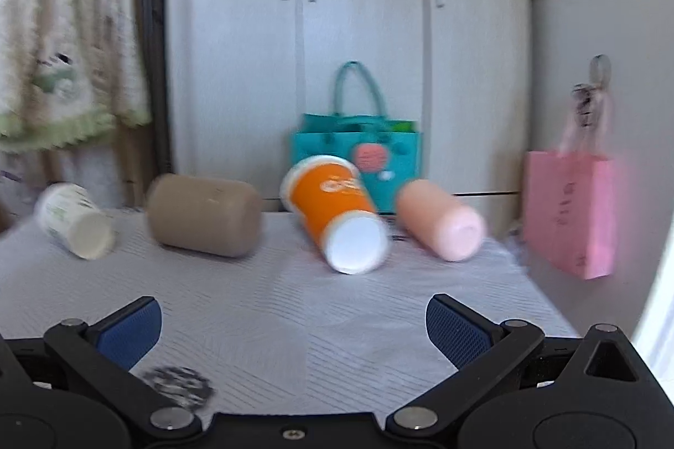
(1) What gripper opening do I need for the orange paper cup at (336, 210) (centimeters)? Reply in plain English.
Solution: For the orange paper cup at (336, 210), the width is 7.0 centimeters.
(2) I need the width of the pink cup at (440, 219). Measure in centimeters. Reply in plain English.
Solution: To fit around the pink cup at (440, 219), the fingers should spread 6.0 centimeters.
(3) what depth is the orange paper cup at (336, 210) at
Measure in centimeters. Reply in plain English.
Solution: In camera coordinates, the orange paper cup at (336, 210) has a depth of 36.9 centimeters.
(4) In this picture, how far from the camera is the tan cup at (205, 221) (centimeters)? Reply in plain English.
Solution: The depth of the tan cup at (205, 221) is 37.3 centimeters.
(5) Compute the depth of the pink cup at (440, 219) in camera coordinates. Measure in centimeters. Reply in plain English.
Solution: The pink cup at (440, 219) has a depth from the camera of 37.5 centimeters.
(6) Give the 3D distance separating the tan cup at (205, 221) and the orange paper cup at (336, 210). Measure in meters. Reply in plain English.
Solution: In the real scene, the tan cup at (205, 221) and the orange paper cup at (336, 210) are separated by 0.121 meters, point to point.
